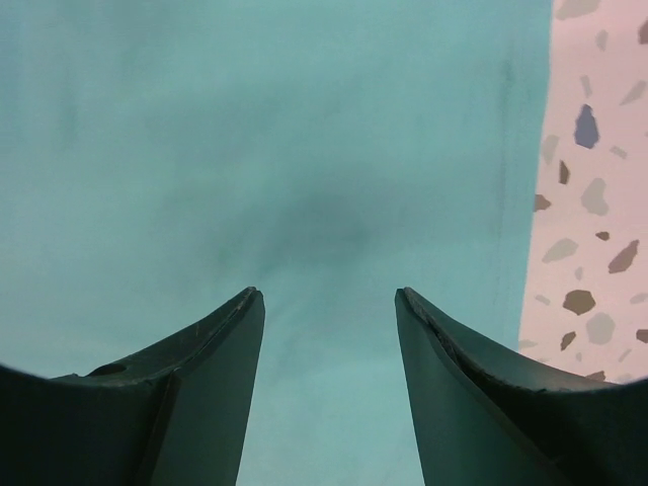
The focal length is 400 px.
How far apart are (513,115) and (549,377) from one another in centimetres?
15.6

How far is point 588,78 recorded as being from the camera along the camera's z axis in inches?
7.37

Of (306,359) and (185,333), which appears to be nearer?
(185,333)

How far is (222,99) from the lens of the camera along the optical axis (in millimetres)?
171

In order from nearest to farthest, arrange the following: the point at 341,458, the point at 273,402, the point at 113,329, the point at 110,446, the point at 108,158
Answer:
the point at 110,446
the point at 108,158
the point at 113,329
the point at 273,402
the point at 341,458

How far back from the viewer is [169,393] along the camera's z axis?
66 mm

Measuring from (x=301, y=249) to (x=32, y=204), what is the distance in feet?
0.40

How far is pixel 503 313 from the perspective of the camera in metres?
0.23

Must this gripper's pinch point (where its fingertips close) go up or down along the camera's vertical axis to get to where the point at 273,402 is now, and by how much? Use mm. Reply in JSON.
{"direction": "down", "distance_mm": 70}

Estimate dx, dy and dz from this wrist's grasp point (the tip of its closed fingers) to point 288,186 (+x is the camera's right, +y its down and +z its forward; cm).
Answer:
(-1.9, -4.7, 3.8)

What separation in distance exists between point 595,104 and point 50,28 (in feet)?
0.80

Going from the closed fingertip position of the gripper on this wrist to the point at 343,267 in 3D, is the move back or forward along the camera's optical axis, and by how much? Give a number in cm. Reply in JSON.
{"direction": "forward", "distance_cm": 5.6}

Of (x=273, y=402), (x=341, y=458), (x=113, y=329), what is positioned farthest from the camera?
(x=341, y=458)

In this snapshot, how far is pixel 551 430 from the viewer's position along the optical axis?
0.05 metres

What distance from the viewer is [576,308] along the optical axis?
233 mm

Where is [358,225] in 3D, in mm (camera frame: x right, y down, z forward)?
(13, -12, 199)

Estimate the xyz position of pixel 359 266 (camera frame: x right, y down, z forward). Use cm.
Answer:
(1.4, 0.9, 20.6)

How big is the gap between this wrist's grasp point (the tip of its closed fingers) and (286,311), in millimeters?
66

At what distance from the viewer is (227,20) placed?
0.528 ft

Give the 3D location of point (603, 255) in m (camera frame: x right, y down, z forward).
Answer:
(0.154, 0.004, 0.223)

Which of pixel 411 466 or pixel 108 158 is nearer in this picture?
pixel 108 158

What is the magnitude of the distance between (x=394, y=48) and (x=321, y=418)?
202mm

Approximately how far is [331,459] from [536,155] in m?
0.21

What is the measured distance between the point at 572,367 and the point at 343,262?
0.17 metres

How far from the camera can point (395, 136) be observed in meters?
0.18

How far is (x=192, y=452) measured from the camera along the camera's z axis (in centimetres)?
7.7

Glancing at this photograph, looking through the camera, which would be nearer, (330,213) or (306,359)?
(330,213)
